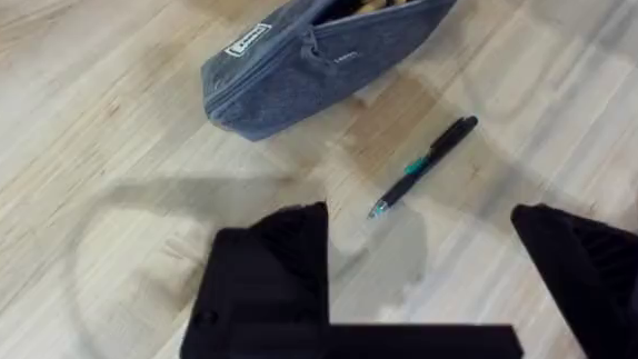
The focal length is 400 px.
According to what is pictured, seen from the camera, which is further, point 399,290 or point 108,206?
point 399,290

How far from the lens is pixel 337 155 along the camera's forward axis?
1.199 feet

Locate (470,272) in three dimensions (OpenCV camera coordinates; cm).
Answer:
(14.4, 8.9, 38.0)

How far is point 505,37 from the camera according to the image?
422 millimetres

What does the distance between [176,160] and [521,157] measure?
33.3cm

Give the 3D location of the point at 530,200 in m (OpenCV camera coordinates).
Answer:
(0.215, 0.021, 0.405)

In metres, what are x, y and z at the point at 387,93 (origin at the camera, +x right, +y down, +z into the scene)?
(0.065, -0.081, 0.384)

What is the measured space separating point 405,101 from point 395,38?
8.9 centimetres

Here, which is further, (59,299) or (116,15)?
(116,15)

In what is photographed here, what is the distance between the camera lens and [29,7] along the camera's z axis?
1.062 feet

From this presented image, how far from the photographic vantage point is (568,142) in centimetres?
42.4

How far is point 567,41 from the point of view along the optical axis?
17.34 inches

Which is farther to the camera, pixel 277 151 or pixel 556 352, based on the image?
pixel 556 352

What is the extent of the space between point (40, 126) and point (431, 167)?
32.6 cm

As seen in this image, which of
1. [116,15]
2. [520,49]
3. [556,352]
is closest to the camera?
[116,15]

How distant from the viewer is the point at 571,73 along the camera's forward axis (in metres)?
0.44

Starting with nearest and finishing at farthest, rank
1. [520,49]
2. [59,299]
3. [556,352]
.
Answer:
1. [59,299]
2. [556,352]
3. [520,49]

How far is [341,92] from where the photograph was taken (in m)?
0.33

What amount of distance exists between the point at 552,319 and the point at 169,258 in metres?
0.36

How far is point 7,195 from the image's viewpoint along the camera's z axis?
0.30 meters

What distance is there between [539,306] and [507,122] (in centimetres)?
18.5

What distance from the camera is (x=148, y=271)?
1.047ft

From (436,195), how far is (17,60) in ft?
1.20
